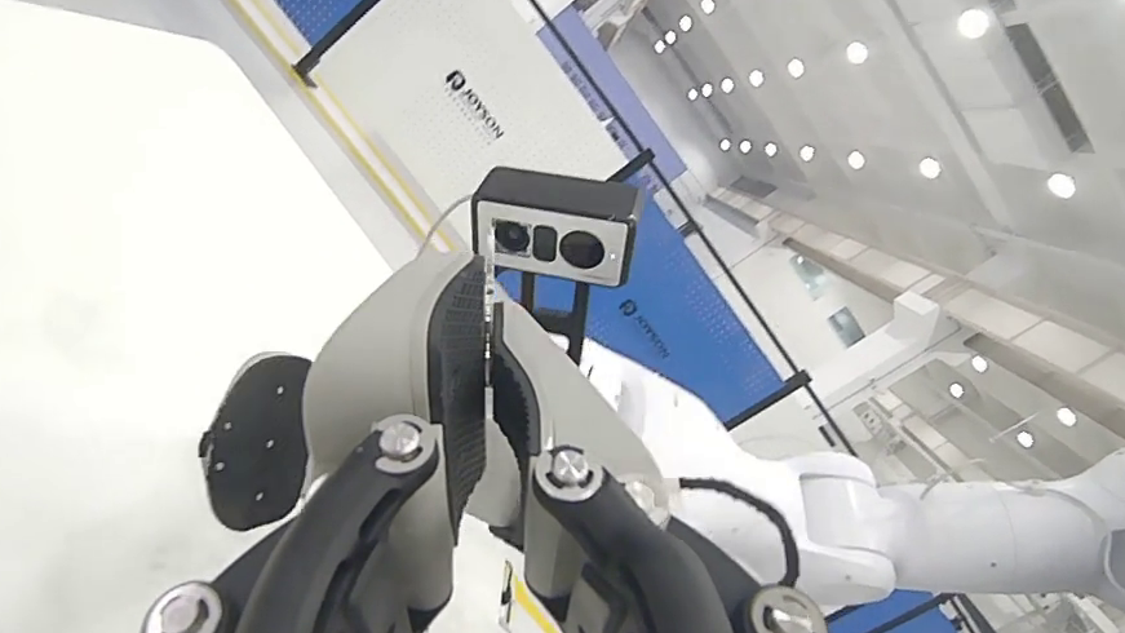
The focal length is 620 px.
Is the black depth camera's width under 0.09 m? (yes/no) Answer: Yes
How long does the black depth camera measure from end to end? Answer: 0.063 m
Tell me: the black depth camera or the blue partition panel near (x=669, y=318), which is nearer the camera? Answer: The black depth camera
